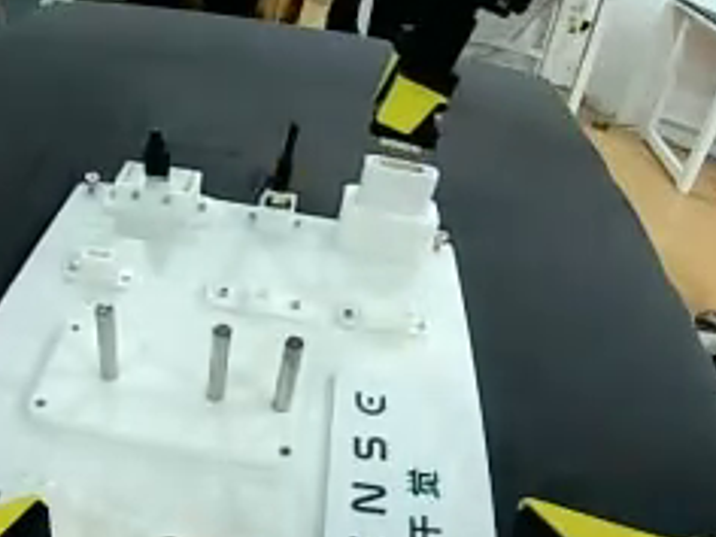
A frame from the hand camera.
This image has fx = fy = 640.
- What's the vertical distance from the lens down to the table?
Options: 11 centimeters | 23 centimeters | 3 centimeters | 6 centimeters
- 23 centimeters
